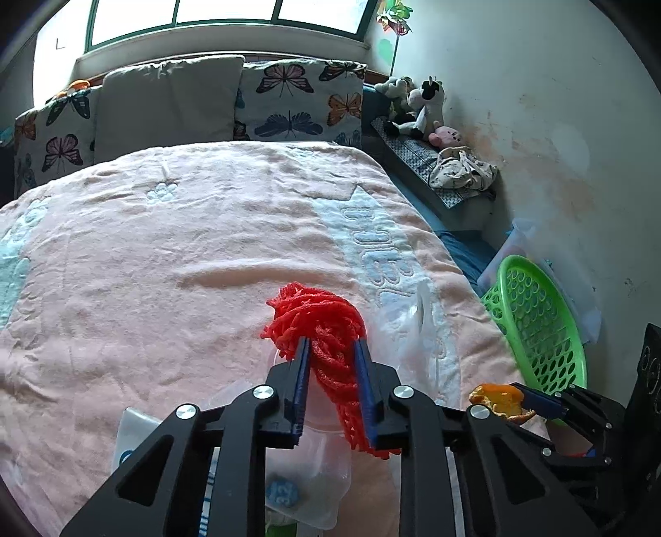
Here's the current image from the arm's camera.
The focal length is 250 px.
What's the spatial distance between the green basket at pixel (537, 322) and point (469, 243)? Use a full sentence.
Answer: Going straight from the green basket at pixel (537, 322) to point (469, 243) covers 584 mm.
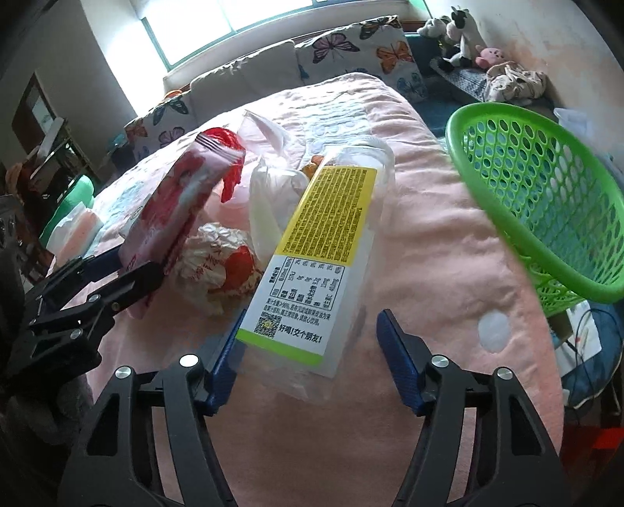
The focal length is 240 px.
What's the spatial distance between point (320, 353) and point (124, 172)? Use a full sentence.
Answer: Going straight from point (320, 353) to point (124, 172) covers 1882 mm.
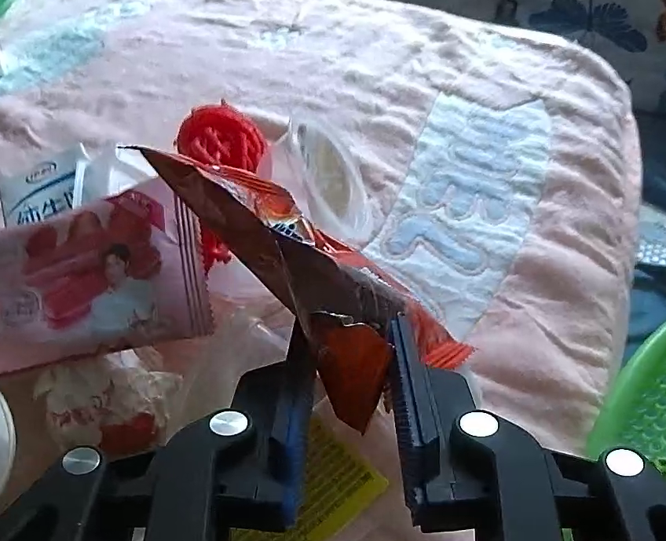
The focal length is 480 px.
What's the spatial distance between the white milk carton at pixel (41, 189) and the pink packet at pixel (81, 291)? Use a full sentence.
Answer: Going straight from the white milk carton at pixel (41, 189) to the pink packet at pixel (81, 291) covers 110 mm.
